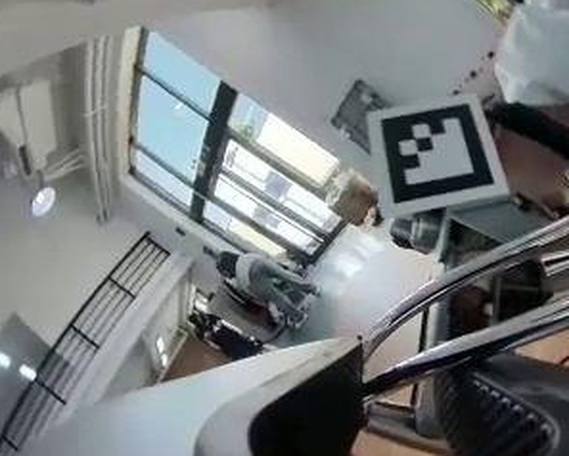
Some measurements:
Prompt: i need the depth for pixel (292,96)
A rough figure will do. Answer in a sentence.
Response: The camera's distance to pixel (292,96) comes out to 3.4 m.

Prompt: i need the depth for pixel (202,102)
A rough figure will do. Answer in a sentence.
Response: The camera's distance to pixel (202,102) comes out to 4.5 m.

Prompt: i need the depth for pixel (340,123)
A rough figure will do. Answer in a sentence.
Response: The camera's distance to pixel (340,123) comes out to 3.3 m.

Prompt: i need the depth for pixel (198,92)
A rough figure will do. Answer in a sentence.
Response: The camera's distance to pixel (198,92) comes out to 4.4 m.

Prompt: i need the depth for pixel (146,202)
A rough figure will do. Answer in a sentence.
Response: The camera's distance to pixel (146,202) comes out to 6.3 m.

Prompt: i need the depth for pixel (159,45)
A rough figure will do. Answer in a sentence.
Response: The camera's distance to pixel (159,45) comes out to 4.2 m.

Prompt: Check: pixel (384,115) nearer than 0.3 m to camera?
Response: yep

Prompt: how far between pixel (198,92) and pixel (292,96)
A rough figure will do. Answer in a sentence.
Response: A straight line from pixel (198,92) to pixel (292,96) would be 1.8 m long.

